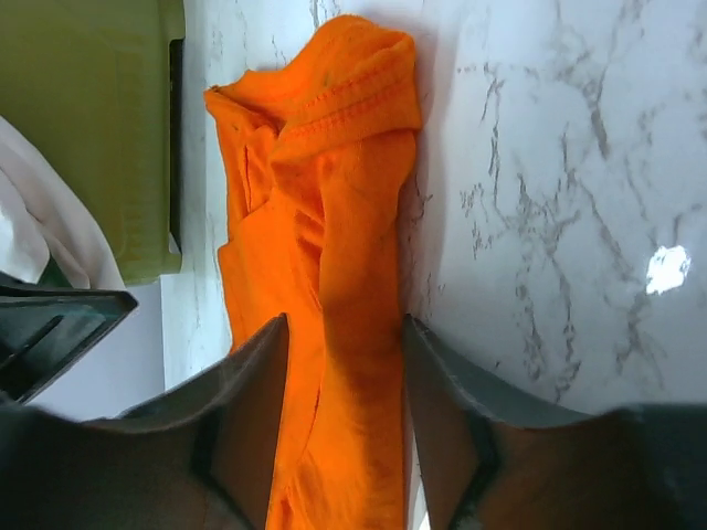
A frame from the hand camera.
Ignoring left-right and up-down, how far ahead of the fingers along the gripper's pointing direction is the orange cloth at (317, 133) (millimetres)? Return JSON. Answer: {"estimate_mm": 41}
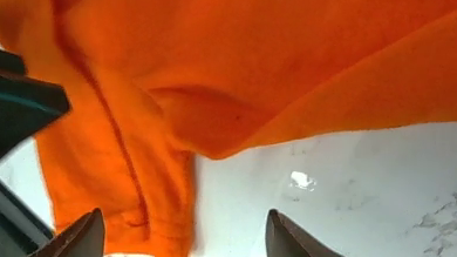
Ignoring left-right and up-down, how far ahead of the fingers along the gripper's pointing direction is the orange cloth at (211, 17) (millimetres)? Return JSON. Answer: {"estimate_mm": 70}
